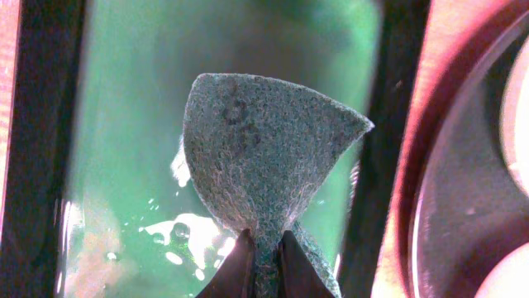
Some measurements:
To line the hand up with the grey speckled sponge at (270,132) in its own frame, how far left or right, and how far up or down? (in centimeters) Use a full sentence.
The alignment correction needed for the grey speckled sponge at (270,132) in the gripper frame is 0.2 cm to the right and 3.8 cm up.

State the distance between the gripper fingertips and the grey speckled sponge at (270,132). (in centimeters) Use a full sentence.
The gap from the gripper tips to the grey speckled sponge at (270,132) is around 4.0 cm.

